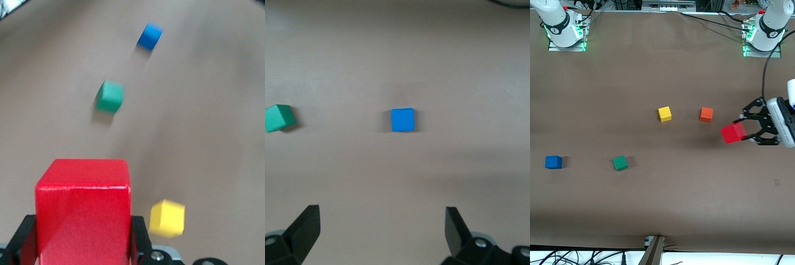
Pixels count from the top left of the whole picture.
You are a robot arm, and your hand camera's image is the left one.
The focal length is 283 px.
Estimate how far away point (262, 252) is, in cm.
63.7
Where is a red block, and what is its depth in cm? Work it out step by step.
Pixel: (83, 212)
Edges: (35, 215), (130, 215)
Size in pixels = 130 - 35 = 95 px
Physical size ~ 4.8 cm
Distance = focal length * physical size / size in pixels = 283 * 4.8 / 95 = 14.3 cm
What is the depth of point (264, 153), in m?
0.810
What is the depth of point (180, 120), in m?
0.756
